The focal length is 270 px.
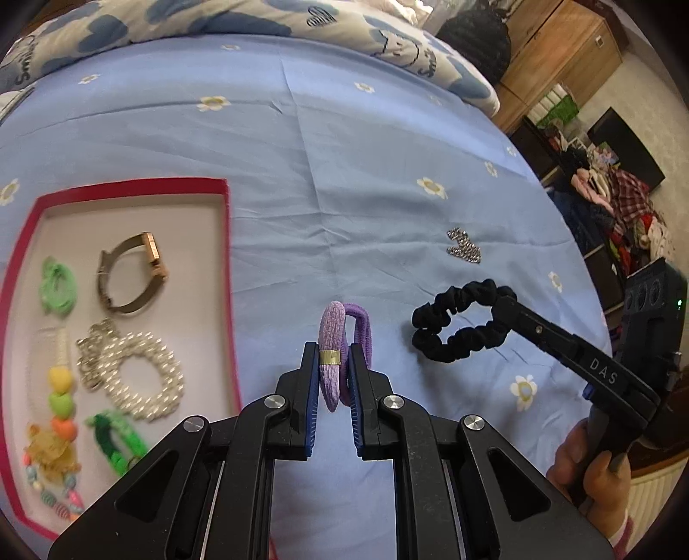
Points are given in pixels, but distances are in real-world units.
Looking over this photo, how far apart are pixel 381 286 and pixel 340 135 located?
8.90 inches

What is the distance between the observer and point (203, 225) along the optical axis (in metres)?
0.201

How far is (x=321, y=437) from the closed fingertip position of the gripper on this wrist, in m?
0.073

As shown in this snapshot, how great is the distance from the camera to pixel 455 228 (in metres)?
0.326

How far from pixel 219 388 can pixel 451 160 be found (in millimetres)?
502

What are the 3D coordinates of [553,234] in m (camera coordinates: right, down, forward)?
(0.567, -0.126, 0.496)

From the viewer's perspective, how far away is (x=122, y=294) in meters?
0.150

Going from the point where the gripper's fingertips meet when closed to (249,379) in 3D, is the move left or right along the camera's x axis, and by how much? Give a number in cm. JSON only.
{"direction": "left", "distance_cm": 5.4}

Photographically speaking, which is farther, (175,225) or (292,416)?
(175,225)

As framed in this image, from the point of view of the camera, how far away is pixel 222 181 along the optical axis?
7.82 inches

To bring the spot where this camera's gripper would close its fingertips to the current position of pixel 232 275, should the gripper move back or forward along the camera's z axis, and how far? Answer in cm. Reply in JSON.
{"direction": "forward", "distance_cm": 6.1}

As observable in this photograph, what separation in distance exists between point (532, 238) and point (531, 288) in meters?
0.169

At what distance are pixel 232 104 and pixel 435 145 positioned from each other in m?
0.363

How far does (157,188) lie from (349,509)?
0.292m

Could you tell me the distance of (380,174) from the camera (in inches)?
12.29

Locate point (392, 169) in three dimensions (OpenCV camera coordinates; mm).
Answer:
(82, -154, 329)

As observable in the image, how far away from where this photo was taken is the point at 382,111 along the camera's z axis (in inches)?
16.41

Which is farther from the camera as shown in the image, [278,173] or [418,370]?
[278,173]

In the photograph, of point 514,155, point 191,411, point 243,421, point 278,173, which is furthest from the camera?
point 514,155

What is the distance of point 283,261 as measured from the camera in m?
0.213

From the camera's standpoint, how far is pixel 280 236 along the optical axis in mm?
222

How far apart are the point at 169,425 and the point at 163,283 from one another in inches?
3.96

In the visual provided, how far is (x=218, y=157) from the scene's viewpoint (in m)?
0.238

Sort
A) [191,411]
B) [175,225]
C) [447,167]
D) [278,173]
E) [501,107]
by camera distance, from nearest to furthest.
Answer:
1. [191,411]
2. [175,225]
3. [278,173]
4. [447,167]
5. [501,107]

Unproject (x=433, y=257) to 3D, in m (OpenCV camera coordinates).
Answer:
(0.113, -0.029, 0.281)

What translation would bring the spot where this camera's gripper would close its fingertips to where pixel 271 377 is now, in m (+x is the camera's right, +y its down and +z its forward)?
(-0.041, 0.028, 0.036)

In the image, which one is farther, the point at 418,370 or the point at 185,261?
the point at 418,370
